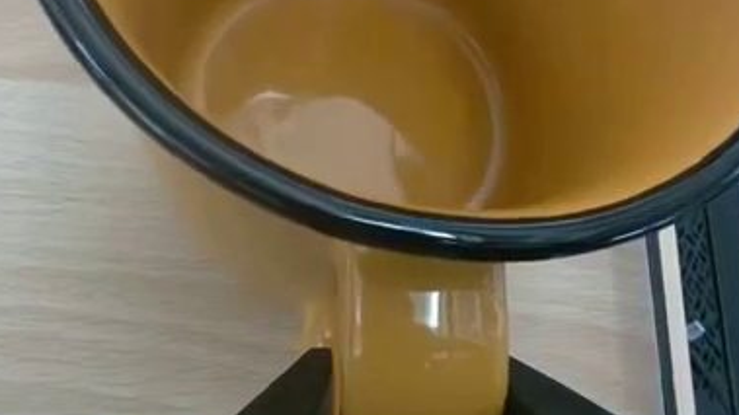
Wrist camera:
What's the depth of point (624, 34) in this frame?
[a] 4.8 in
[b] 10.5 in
a

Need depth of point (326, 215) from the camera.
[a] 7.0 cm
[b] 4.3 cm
a

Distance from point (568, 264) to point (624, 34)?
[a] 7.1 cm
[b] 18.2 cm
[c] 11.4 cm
a

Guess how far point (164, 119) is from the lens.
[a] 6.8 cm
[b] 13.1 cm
a

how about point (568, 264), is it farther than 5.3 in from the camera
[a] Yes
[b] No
a

